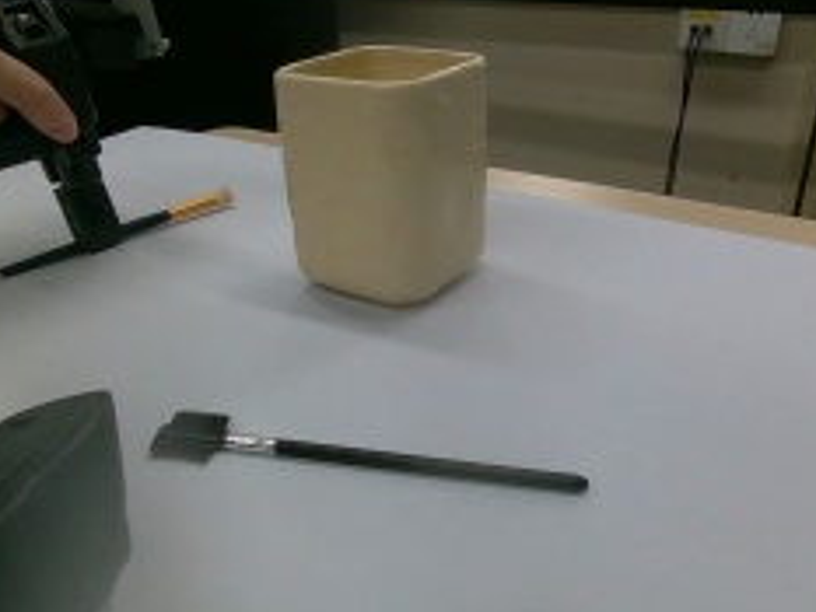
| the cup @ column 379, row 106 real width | 9.9 cm |
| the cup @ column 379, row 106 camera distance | 32.5 cm |
